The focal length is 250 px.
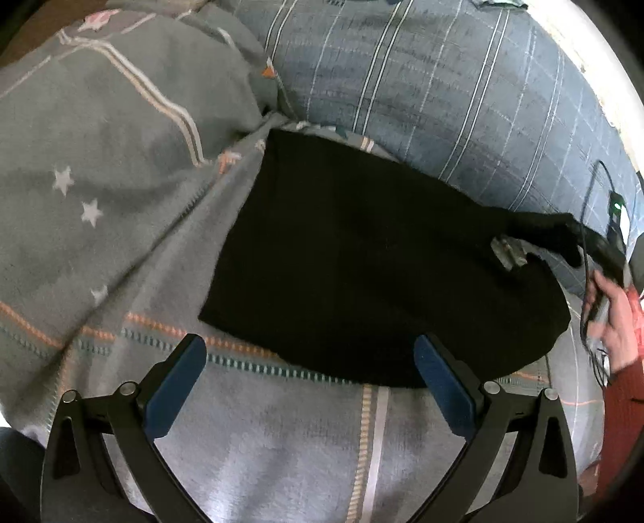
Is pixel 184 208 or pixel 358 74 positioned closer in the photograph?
pixel 184 208

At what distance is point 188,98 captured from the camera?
0.171 meters

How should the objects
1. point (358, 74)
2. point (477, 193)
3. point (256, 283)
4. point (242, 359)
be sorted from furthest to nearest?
point (477, 193) > point (358, 74) > point (256, 283) > point (242, 359)

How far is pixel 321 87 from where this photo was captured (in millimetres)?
286

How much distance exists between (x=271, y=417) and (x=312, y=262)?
0.100 metres

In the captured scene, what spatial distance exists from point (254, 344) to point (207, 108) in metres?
0.213

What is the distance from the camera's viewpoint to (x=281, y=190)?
19.9 cm

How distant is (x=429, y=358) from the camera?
0.093 meters

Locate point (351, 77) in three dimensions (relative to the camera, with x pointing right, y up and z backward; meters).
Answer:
(0.055, 0.254, -0.270)

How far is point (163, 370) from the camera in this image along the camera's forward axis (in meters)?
0.071

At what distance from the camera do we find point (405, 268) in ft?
0.583

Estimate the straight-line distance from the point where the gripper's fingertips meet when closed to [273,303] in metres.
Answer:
0.027

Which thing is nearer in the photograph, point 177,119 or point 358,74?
point 177,119

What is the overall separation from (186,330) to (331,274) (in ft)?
0.317

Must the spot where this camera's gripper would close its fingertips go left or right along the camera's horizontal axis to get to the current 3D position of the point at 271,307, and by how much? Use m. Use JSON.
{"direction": "left", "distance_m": 0.023}

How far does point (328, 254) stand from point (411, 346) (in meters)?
0.084

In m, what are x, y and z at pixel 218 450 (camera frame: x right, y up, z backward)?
(-0.046, -0.093, -0.088)

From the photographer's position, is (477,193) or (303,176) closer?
(303,176)

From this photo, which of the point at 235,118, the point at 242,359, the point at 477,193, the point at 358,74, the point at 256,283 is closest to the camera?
the point at 242,359

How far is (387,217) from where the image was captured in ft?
0.676

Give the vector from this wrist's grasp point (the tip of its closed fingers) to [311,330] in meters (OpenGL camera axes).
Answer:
(0.000, -0.005, -0.007)

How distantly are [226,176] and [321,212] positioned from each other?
0.087m

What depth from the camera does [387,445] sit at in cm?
10.8

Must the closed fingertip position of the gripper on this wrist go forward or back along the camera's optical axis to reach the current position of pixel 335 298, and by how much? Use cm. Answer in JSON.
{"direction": "forward", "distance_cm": 2.2}

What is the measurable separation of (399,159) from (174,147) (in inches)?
11.98

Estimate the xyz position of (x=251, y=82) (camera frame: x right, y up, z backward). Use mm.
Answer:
(-74, 219, -239)

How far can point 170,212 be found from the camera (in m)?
0.152
